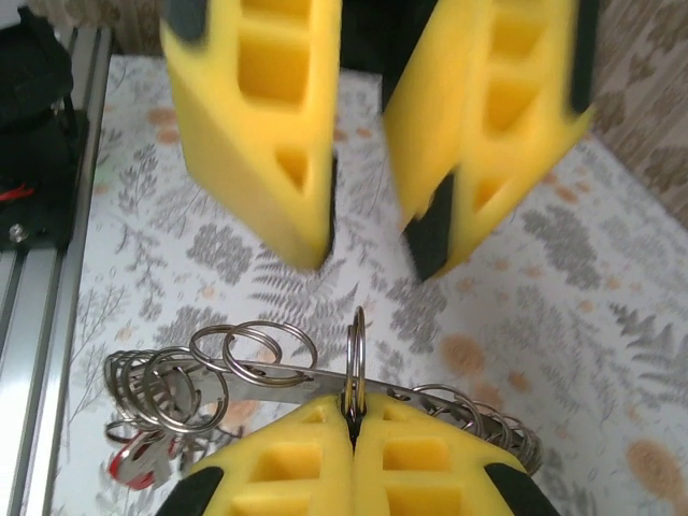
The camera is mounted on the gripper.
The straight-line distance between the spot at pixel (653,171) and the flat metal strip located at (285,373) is 70.3 cm.
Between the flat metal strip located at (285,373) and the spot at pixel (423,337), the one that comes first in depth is the flat metal strip located at (285,373).
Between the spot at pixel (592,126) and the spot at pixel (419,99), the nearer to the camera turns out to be the spot at pixel (419,99).
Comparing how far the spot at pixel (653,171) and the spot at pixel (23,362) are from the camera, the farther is the spot at pixel (653,171).
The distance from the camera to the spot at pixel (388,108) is 11.9 cm.
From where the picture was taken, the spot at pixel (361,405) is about 8.2 cm away.
